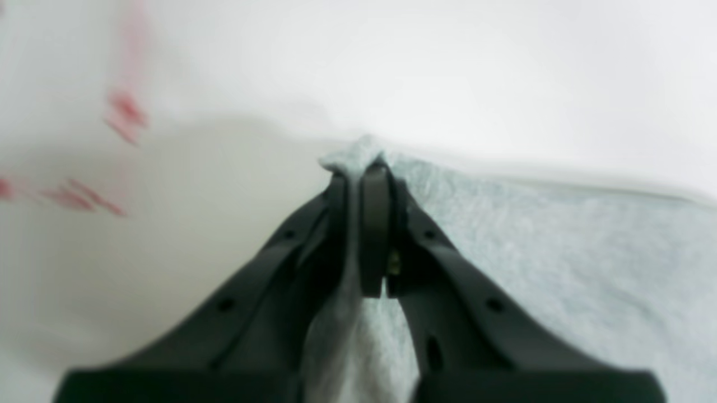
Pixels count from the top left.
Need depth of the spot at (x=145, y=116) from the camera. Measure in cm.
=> about 13.9 cm
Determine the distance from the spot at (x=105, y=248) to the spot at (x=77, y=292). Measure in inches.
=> about 0.8 in
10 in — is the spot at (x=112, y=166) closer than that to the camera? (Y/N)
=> Y
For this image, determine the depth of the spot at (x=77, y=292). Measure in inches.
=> about 5.1 in
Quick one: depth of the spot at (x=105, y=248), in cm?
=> about 13.2 cm
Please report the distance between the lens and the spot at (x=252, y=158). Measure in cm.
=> about 14.3 cm
